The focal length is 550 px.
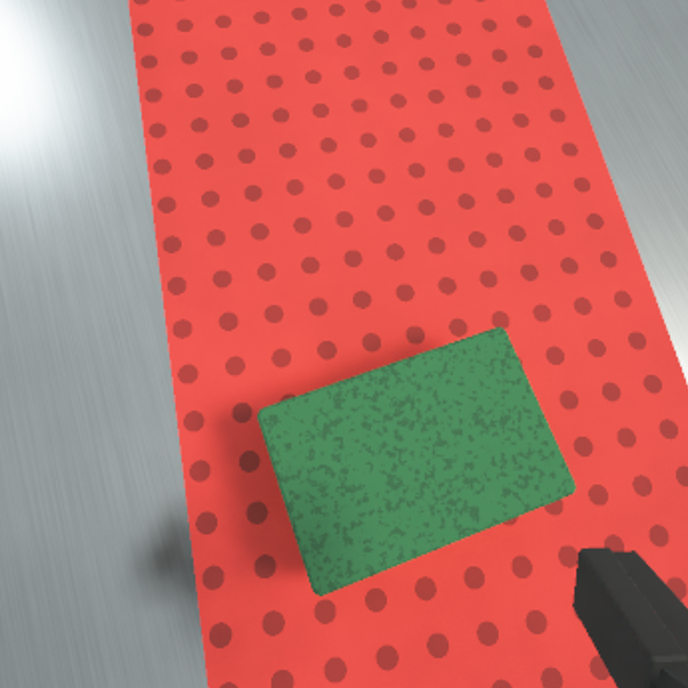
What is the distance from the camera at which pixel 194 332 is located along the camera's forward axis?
0.728ft

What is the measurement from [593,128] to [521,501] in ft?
0.61

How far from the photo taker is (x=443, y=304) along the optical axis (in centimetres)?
23.6

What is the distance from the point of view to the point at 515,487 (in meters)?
0.19

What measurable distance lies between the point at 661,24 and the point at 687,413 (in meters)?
0.20

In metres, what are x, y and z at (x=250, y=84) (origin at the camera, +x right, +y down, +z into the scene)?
(-0.044, -0.122, 0.250)

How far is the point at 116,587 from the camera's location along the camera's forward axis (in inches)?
7.90

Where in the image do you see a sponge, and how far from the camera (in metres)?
(411, 457), 0.185 metres

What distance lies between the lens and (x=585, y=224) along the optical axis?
252mm

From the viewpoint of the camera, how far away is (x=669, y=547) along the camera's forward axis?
0.22 metres

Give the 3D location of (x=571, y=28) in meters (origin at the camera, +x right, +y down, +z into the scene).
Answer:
(0.116, -0.162, 0.279)

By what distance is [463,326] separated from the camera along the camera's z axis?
235mm

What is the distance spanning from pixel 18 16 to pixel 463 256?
0.24 metres

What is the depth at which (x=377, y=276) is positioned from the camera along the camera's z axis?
9.28 inches
